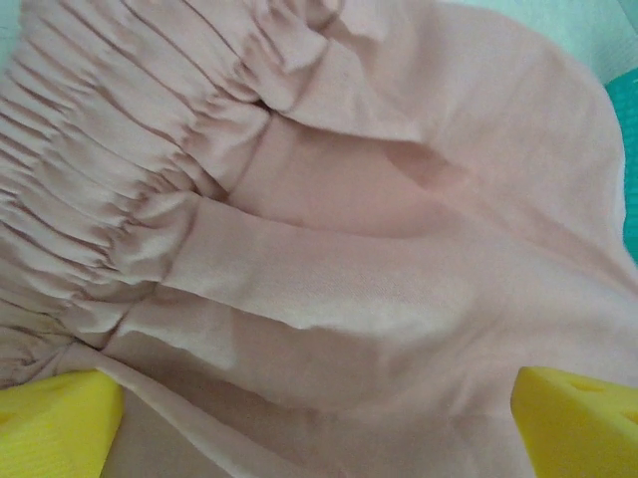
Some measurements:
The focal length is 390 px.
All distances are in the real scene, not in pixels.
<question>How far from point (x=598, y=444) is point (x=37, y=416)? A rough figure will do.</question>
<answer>10 centimetres</answer>
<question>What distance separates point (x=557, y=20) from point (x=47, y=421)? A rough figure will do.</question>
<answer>46 centimetres</answer>
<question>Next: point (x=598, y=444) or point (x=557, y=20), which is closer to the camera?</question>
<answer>point (x=598, y=444)</answer>
